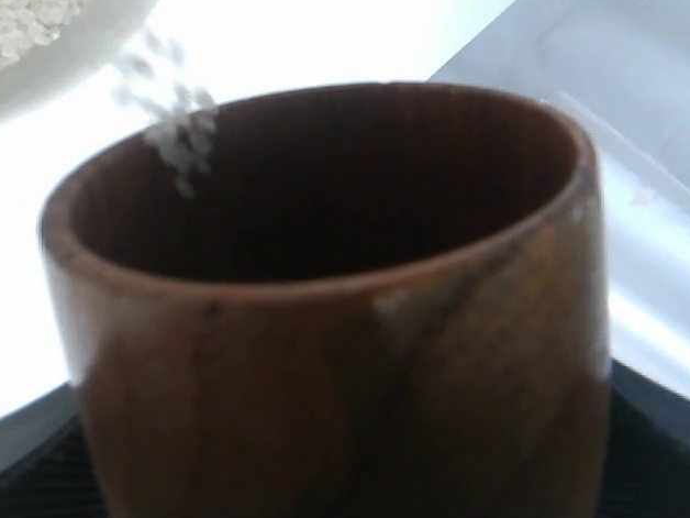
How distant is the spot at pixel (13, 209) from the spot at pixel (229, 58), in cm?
Straight line: 12.6 centimetres.
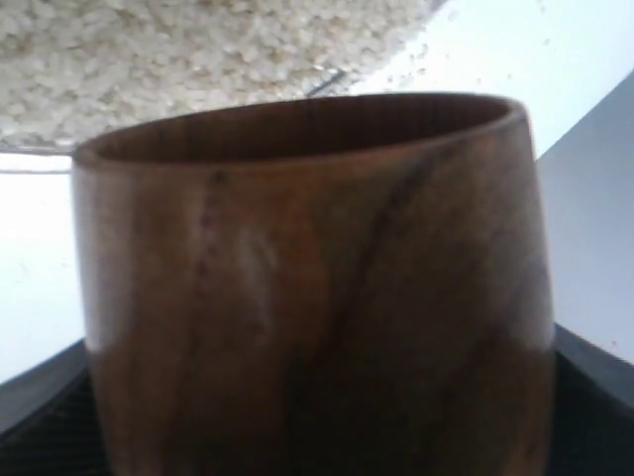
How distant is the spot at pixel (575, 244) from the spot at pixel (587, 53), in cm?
Straight line: 30.7 centimetres.
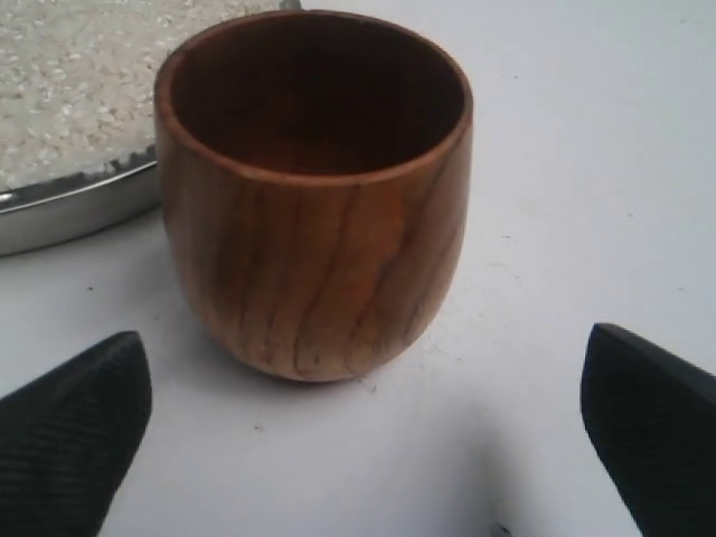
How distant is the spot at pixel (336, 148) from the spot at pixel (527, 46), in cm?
Straight line: 18.9 centimetres.
